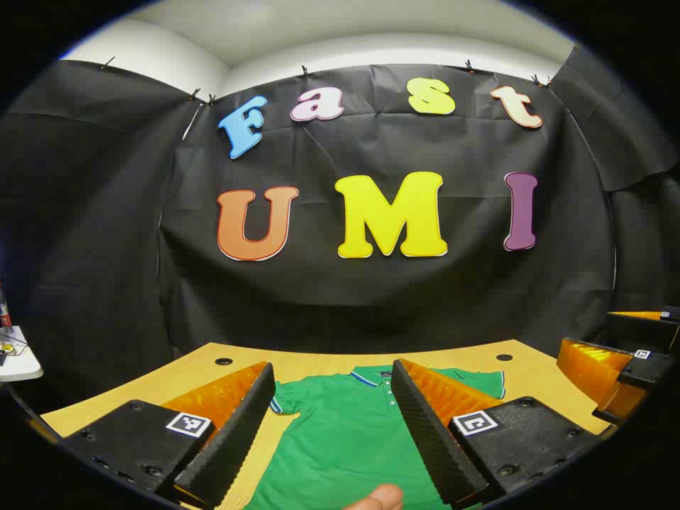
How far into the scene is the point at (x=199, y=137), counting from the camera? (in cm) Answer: 74.7cm
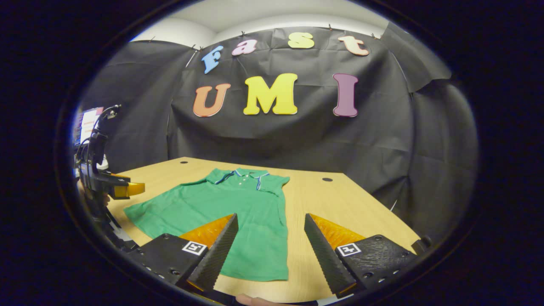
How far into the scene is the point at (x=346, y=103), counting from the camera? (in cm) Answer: 63.7cm
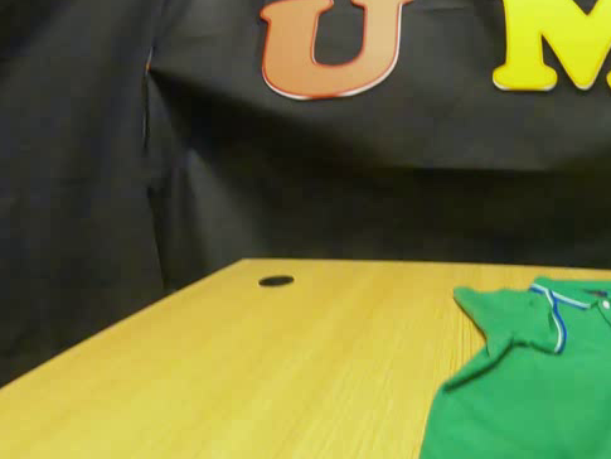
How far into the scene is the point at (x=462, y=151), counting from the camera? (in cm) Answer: 63.0cm
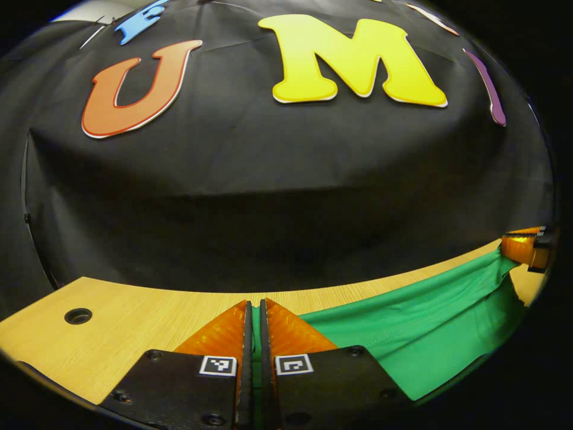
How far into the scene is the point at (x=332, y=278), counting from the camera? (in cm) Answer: 33.5cm
